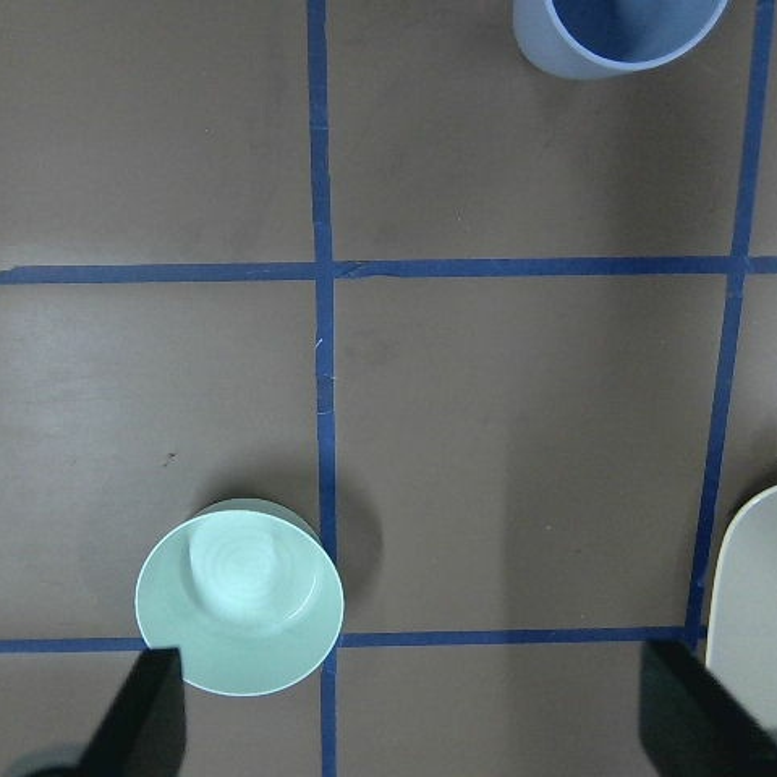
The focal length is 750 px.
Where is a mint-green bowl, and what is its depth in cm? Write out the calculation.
Pixel: (238, 590)
Endpoints: (187, 522), (291, 684)
Size in pixels = √((291 − 187)² + (684 − 522)²) = 193 px
Physical size ≈ 11.5 cm
Depth = focal length × physical size ÷ size in pixels = 750 × 11.5 ÷ 193 = 44.7 cm
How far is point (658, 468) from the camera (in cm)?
45.9
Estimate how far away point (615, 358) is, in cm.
44.0
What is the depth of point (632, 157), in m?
0.411
